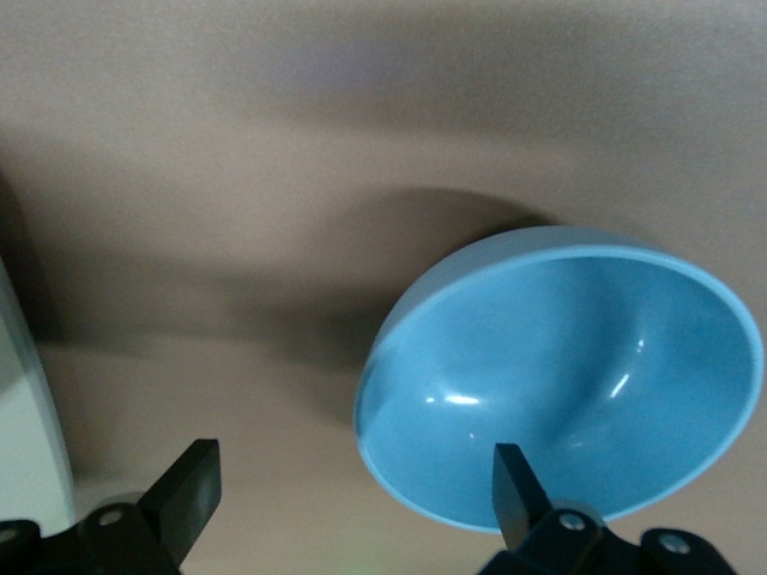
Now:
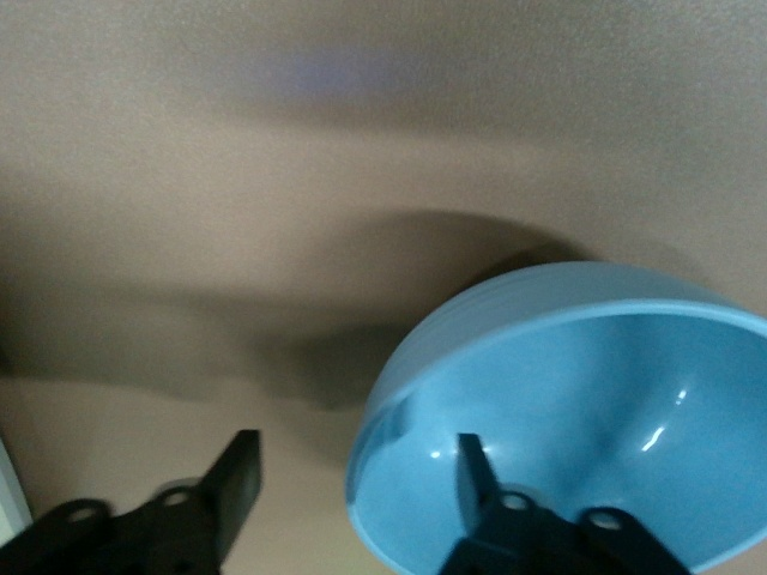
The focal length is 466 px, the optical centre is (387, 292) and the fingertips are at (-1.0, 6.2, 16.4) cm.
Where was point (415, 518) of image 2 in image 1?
[419, 459]
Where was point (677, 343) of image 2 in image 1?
[638, 295]
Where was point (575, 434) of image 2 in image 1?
[554, 383]
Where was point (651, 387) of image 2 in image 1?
[617, 339]
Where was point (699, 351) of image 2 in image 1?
[657, 304]
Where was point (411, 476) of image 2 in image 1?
[411, 421]
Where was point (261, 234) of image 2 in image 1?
[283, 207]
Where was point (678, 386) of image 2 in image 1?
[639, 335]
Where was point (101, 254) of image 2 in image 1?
[147, 225]
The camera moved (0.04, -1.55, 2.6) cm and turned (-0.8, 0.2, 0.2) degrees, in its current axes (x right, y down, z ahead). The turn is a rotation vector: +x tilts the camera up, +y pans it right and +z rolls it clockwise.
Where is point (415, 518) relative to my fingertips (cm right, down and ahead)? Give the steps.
Same point in image 1: (419, 459)
Lens distortion: small
With the camera's turn undone = (419, 459) rotated by (0.8, -0.2, -0.2) degrees = (418, 452)
Shift in y = 452 - 518 = -66 px
Pixels from centre = 452 - 292 = 160 px
Depth = (focal length * move down - pixels from centre * move ahead) / shift = (466 * (-1.55) - 160 * 2.6) / (-66) = (-722.3 - 416) / (-66) = -1138.3 / (-66) = 17.2 cm
Right of the camera = (x - centre x) * depth / focal length = (415 - 387) * 17.2 / 466 = 1.0 cm
Down from the camera = (y - centre y) * depth / focal length = (518 - 292) * 17.2 / 466 = 8.3 cm
From the fingertips = (right, down, depth) - fingertips = (1.0, 8.3, 17.2) - (-1.0, 6.2, 16.4) = (2.0, 2.1, 0.8) cm
Between the fingers? no
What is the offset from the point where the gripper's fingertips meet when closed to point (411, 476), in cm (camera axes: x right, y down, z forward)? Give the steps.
Same point in image 1: (411, 421)
Lens distortion: small
With the camera's turn undone = (411, 421) rotated by (0.8, -0.2, -0.2) degrees = (410, 414)
Shift in y = 414 - 476 = -62 px
Pixels from centre = 414 - 292 = 122 px
Depth = (focal length * move down - pixels from centre * move ahead) / shift = (466 * (-1.55) - 122 * 2.6) / (-62) = (-722.3 - 317.2) / (-62) = -1039.5 / (-62) = 16.8 cm
Right of the camera = (x - centre x) * depth / focal length = (411 - 387) * 16.8 / 466 = 0.9 cm
Down from the camera = (y - centre y) * depth / focal length = (476 - 292) * 16.8 / 466 = 6.6 cm
From the fingertips = (right, down, depth) - fingertips = (0.9, 6.6, 16.8) - (-1.0, 6.2, 16.4) = (1.9, 0.4, 0.4) cm
Between the fingers? yes
